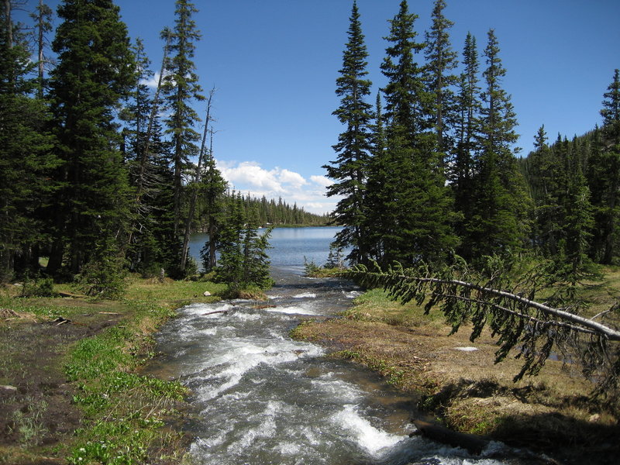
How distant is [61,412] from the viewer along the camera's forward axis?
669cm

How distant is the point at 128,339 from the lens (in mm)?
12844

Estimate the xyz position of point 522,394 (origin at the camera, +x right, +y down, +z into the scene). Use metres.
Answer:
(4.41, 3.35, 7.37)

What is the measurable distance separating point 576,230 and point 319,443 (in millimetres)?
32231

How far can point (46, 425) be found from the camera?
6.11 m

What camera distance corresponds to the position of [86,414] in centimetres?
684

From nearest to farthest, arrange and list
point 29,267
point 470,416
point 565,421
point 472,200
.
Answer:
1. point 565,421
2. point 470,416
3. point 29,267
4. point 472,200

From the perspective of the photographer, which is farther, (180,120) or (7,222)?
(180,120)

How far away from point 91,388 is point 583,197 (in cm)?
3586

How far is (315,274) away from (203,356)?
957 inches

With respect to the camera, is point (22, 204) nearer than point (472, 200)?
Yes

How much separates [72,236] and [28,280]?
17.2 feet

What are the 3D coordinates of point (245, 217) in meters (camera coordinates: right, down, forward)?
(-4.78, -1.12, 26.28)

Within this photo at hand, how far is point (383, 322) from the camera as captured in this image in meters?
17.2

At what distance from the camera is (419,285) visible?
7293mm

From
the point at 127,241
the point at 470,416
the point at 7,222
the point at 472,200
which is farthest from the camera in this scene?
the point at 472,200

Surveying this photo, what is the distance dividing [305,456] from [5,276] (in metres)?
20.1

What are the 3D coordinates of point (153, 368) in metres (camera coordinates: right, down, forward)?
(-4.82, 4.20, 10.99)

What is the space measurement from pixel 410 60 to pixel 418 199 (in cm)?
1249

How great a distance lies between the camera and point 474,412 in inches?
286

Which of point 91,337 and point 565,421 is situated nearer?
point 565,421

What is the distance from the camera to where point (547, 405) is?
676 centimetres

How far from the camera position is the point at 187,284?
28469 mm
